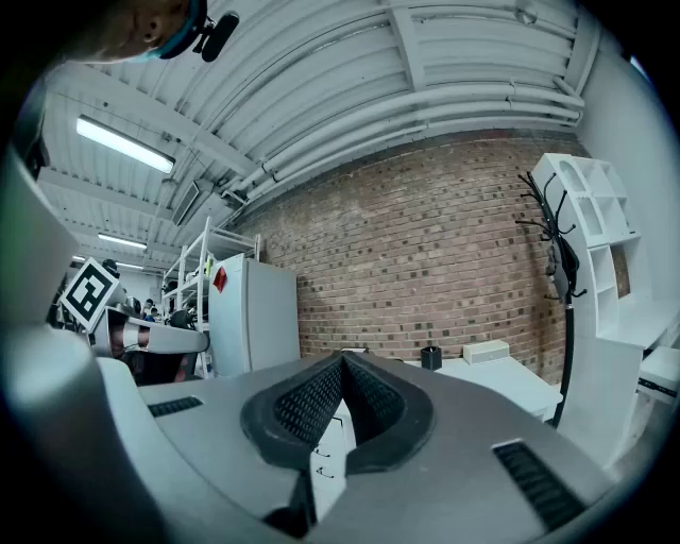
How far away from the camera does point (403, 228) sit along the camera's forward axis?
3.719ft

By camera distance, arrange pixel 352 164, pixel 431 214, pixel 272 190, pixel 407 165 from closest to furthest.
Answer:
pixel 431 214 < pixel 407 165 < pixel 352 164 < pixel 272 190

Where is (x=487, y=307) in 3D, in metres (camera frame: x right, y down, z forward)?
(0.918, 0.222, 0.815)

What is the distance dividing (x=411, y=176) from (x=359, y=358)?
1462mm

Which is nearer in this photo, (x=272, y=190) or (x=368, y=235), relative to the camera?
(x=368, y=235)

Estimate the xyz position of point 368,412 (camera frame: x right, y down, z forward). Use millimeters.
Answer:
(14, 81, 75)

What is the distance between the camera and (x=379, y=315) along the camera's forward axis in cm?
111.7

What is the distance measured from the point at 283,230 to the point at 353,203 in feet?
2.769

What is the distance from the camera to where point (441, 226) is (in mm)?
1014

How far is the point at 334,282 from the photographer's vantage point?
1318 millimetres

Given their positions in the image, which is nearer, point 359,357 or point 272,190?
point 359,357

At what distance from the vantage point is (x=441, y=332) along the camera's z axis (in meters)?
0.922

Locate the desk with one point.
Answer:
(511, 381)

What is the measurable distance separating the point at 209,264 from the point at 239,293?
2.504 feet

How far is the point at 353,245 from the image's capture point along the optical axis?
50.83 inches

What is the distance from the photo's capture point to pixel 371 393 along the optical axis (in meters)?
0.078

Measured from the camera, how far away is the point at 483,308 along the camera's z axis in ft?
2.705

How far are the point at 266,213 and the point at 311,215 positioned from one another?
32.26 inches
